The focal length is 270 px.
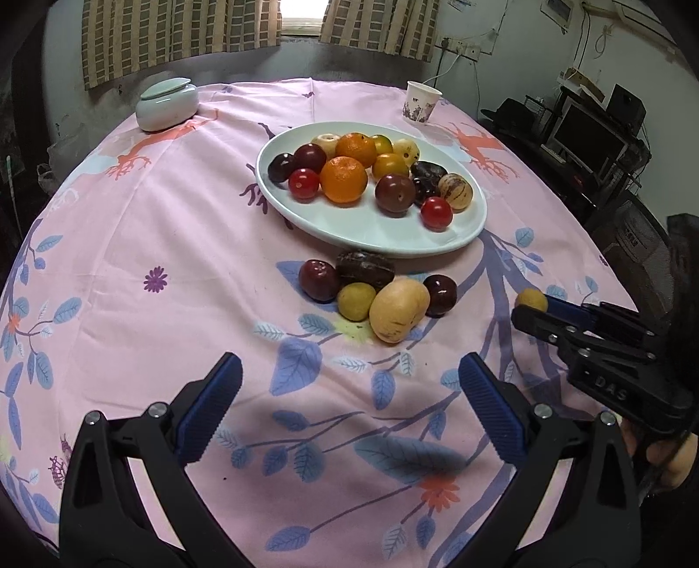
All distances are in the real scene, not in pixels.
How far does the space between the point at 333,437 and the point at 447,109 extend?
2.431 ft

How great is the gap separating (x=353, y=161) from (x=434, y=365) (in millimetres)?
196

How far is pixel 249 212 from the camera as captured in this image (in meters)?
0.249

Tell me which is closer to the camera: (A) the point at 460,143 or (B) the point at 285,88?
(A) the point at 460,143

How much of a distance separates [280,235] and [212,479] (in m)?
0.204

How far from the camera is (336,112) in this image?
1.491ft

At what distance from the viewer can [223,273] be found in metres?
0.200

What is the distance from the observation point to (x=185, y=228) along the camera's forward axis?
0.222 metres

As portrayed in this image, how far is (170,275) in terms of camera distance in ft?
0.627

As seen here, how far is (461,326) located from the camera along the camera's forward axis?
0.671ft

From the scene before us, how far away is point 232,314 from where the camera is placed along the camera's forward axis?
18.0cm

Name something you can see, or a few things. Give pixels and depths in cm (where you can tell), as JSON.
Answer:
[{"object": "yellow pear-like fruit", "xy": [397, 309], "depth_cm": 16.4}, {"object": "dark brown fruit", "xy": [365, 268], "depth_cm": 19.1}, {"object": "white oval plate", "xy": [380, 236], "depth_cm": 24.5}, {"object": "pale lidded jar", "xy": [167, 104], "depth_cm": 33.2}, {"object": "monitor", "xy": [589, 135]}, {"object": "small green-yellow fruit", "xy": [356, 301], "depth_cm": 18.5}]

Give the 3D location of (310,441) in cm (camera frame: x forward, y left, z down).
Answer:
(13.8, 2.3, 9.8)

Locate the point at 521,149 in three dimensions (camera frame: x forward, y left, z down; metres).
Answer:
(0.936, -0.785, -0.581)

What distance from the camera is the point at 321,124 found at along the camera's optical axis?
1.070ft

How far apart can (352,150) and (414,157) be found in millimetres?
102

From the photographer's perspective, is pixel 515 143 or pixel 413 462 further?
pixel 515 143

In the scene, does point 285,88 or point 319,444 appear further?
point 285,88
